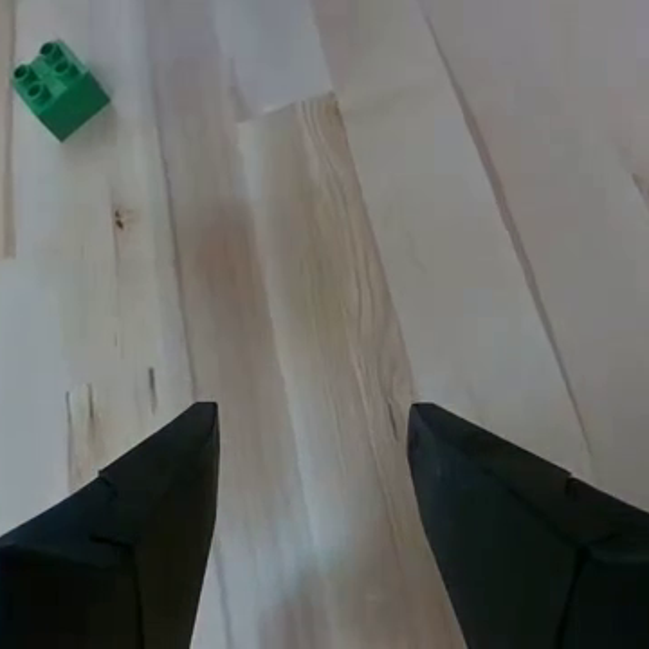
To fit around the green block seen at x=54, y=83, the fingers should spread 3 cm.
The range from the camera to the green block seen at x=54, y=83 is 27 cm.
